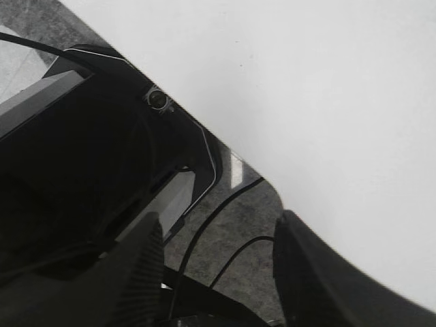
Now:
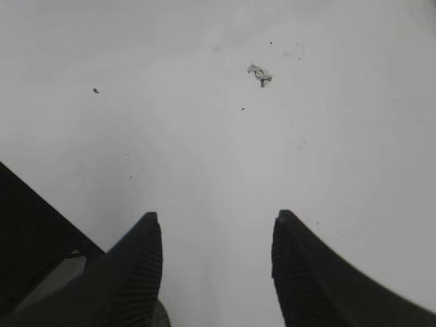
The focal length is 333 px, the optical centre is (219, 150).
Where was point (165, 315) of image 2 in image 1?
[280, 200]
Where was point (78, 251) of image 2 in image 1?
[187, 167]
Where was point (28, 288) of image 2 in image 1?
[151, 194]
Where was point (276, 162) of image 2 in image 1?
[402, 37]
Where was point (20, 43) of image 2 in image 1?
out of view
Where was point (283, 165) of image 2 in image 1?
[410, 41]
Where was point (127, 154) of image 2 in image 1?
[234, 42]
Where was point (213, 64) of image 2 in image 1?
out of view
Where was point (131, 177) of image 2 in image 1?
[240, 65]
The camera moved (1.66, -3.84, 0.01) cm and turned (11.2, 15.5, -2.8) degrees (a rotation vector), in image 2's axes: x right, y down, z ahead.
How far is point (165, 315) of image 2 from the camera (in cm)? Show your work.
Match in image 1: (280, 200)
Lens distortion: small
Without the rotation = (280, 200) rotated by (-11.2, -15.5, 2.8) degrees = (185, 270)
Disparity in y = 270 - 315 = -45 px
Pixels from centre = 270 - 150 = 120 px
Depth = (focal length · move down - pixels from centre · move ahead) / disparity = (333 · (-3.84) - 120 · 0.01) / (-45) = (-1278.72 - 1.2) / (-45) = -1279.92 / (-45) = 28.4 cm
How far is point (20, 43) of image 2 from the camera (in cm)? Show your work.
Match in image 1: out of view, so can't triangulate
Estimated depth ≈ 25.7 cm
